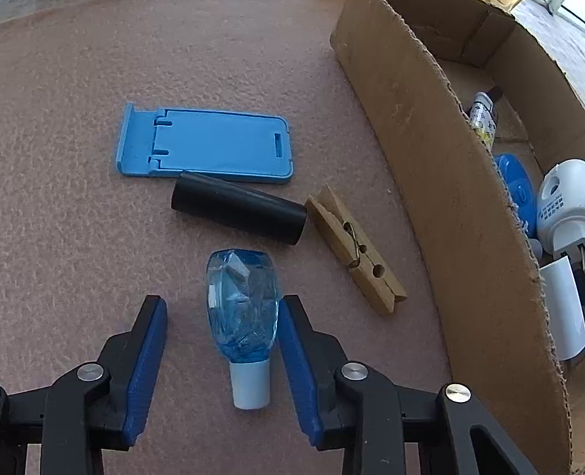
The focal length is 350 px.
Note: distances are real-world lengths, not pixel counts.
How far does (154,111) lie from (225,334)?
0.108 metres

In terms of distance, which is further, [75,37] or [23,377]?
[75,37]

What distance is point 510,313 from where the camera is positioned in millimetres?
104

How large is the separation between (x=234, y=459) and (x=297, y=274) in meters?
0.076

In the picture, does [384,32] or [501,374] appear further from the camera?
[384,32]

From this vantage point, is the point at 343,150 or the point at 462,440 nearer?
the point at 462,440

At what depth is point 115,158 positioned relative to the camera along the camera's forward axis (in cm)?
13.8

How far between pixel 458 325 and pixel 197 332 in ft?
0.347

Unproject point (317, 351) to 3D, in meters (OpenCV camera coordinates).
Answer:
(0.007, 0.030, 0.091)

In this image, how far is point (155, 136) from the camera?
0.142 meters

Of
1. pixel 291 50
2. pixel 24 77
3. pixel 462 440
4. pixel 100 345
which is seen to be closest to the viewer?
pixel 462 440

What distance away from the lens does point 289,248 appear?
5.68 inches

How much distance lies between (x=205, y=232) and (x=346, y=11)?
14.3cm

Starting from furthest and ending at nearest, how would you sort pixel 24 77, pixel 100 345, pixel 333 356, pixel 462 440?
pixel 24 77
pixel 100 345
pixel 333 356
pixel 462 440

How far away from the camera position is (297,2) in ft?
0.726

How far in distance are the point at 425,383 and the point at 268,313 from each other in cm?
8.3

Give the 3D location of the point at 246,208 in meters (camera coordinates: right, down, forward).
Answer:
(-0.017, -0.011, 0.131)

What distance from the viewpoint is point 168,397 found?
11.1 centimetres

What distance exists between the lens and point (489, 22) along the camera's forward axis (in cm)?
20.3

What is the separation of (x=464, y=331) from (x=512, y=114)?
0.198 metres

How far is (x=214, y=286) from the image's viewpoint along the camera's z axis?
0.373 ft

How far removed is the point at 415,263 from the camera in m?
0.159

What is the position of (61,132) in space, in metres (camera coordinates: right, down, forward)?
(-0.106, -0.049, 0.134)
